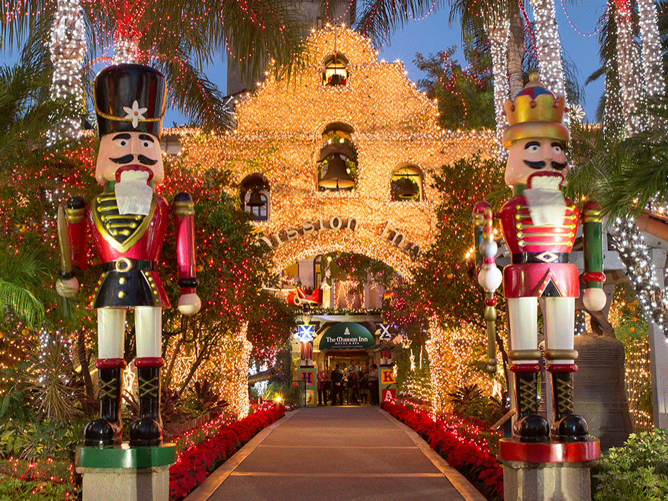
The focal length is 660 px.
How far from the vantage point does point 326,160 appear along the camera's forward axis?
45.2 feet

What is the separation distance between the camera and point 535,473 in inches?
189

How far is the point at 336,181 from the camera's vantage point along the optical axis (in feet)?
42.4

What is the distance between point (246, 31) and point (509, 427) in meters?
6.08

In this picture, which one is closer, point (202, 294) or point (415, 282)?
point (202, 294)

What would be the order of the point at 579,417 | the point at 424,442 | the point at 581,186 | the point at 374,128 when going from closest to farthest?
1. the point at 579,417
2. the point at 581,186
3. the point at 424,442
4. the point at 374,128

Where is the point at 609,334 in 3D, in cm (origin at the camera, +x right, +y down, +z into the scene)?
(269, 82, 645)

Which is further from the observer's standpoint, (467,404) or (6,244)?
(467,404)

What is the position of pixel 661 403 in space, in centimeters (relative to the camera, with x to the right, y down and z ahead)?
(453, 212, 915)

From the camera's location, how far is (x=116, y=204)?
5.13 m

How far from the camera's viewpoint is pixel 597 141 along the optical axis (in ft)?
21.7

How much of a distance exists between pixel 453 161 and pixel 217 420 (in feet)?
21.1

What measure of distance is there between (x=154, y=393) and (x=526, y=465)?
9.50ft

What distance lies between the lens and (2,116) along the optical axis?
5242mm

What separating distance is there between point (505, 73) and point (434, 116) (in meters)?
1.56

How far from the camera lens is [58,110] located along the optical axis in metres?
5.68

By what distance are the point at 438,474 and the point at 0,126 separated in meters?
5.58

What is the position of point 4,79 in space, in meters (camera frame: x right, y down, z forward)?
(-2.58, -1.34, 5.18)

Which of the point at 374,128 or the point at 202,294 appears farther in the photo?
the point at 374,128

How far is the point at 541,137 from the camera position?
17.1 feet

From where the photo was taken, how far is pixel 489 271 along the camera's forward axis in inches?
202

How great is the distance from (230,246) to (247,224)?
0.67 m

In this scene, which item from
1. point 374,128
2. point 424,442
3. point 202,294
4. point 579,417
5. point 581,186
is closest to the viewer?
point 579,417
